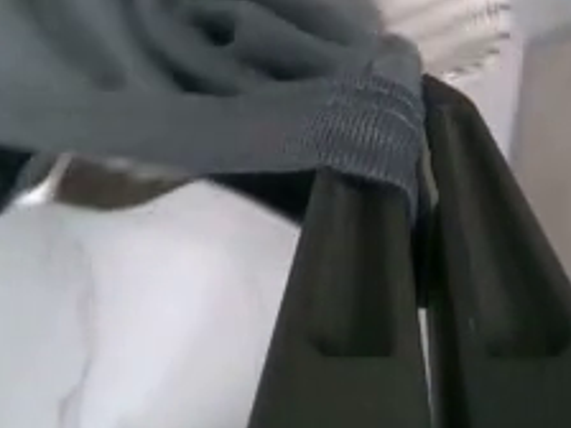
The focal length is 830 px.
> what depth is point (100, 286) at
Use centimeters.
97.7
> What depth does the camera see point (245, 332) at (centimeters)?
108.2
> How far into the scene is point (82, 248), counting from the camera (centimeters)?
97.1
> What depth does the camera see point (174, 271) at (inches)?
40.8
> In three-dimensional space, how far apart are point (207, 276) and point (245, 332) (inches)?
3.5
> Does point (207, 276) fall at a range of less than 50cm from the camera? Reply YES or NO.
NO
